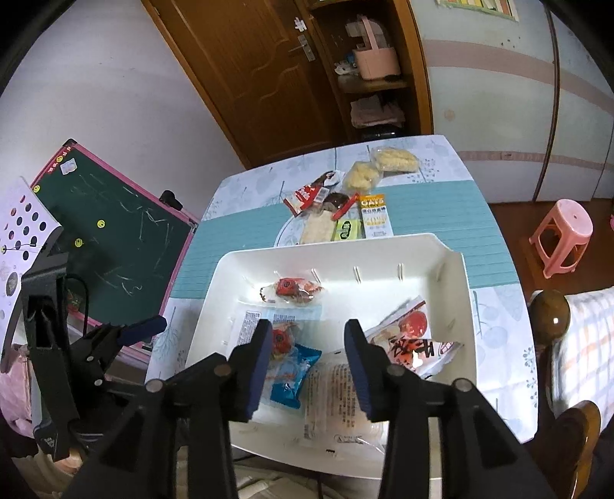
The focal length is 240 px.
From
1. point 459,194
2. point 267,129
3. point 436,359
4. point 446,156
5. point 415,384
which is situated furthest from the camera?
point 267,129

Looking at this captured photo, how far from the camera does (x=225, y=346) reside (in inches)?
12.26

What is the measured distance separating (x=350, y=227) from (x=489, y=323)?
255 mm

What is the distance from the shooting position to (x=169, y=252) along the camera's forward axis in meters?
0.728

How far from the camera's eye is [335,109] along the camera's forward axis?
130.1 centimetres

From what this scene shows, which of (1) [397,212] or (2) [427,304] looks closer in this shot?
(2) [427,304]

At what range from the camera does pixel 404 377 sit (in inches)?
2.80

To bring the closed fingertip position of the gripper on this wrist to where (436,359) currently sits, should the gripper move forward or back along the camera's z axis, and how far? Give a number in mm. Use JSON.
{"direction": "forward", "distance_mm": 57}

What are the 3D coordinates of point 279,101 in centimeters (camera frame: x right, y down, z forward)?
(-18.3, -107.9, 127.8)

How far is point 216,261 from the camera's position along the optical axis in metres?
0.465

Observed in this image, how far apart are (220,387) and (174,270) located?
0.794 meters

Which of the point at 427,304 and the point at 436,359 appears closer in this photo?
the point at 436,359

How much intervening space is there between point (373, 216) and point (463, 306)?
214mm

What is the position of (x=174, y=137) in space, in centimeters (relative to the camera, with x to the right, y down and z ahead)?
(-77.0, -73.4, 105.6)

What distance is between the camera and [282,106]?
1.315 m

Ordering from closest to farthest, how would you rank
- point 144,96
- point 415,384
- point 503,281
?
point 415,384 → point 503,281 → point 144,96

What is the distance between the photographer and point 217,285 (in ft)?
1.026

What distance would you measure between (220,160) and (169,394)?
1.698 m

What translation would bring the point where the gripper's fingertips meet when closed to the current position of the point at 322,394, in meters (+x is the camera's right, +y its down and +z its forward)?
(0.014, 0.096, 0.085)

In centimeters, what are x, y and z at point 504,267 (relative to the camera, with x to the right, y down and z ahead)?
(28.6, 0.5, 25.2)

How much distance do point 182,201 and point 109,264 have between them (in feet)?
2.328

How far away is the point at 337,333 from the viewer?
296 millimetres

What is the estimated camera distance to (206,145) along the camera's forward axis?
132.5 centimetres

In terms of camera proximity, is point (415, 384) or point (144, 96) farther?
point (144, 96)

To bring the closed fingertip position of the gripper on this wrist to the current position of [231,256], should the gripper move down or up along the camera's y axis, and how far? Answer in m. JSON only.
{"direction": "up", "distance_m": 0.048}

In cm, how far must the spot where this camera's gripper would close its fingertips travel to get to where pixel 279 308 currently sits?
19.1

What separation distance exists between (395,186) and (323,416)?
1.308 feet
